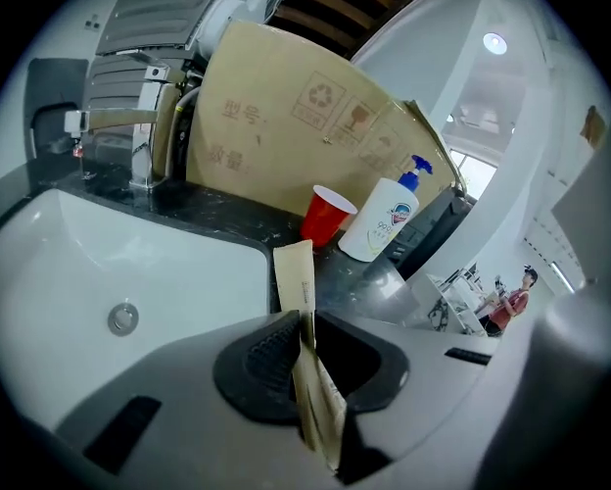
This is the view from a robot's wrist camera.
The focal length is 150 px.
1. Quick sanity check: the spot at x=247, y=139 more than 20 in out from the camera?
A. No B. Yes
A. No
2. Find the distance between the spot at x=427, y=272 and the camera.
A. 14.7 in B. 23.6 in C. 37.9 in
C. 37.9 in
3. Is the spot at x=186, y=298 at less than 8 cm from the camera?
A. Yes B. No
B. No
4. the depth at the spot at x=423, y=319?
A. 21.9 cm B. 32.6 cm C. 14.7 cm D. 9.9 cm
A. 21.9 cm
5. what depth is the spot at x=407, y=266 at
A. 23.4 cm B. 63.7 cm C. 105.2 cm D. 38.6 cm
C. 105.2 cm
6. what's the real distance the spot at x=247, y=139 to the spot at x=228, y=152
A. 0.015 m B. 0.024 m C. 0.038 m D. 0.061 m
C. 0.038 m
